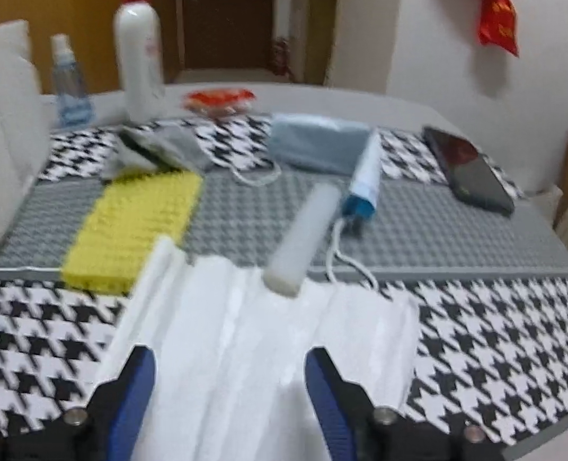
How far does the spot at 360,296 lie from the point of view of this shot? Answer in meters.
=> The camera is 0.18 meters from the spot at 360,296.
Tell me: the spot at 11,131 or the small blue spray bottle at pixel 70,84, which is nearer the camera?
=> Should be the spot at 11,131.
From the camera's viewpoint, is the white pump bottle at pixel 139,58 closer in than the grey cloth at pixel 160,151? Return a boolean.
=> False
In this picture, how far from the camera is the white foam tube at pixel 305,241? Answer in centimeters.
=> Roughly 20 centimeters.
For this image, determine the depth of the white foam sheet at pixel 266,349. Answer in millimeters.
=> 144 millimeters from the camera.
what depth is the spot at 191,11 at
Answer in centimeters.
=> Its depth is about 292 centimeters.
